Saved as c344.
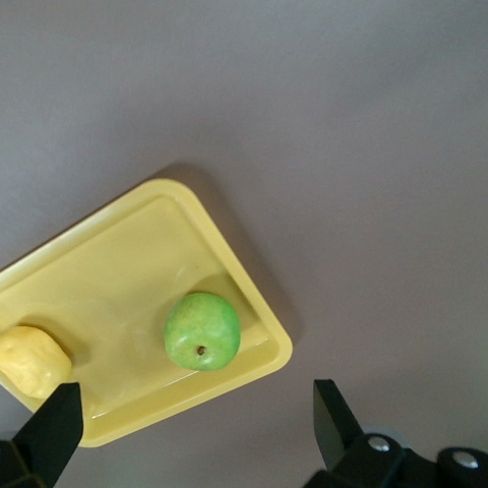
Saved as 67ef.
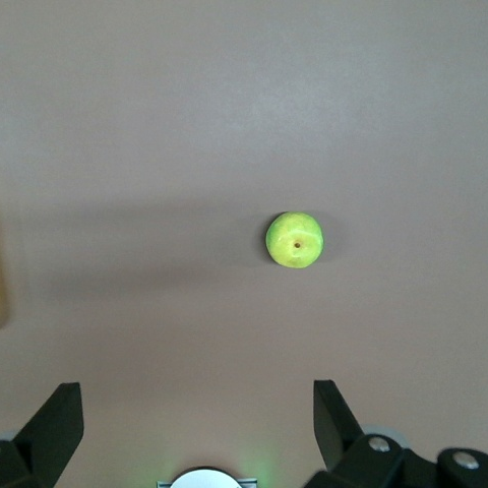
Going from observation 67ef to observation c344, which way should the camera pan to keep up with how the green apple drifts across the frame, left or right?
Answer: left
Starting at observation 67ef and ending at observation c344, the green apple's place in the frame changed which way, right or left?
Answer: left
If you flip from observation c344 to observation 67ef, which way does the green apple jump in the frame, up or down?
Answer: up
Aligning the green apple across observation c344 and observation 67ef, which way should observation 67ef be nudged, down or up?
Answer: down
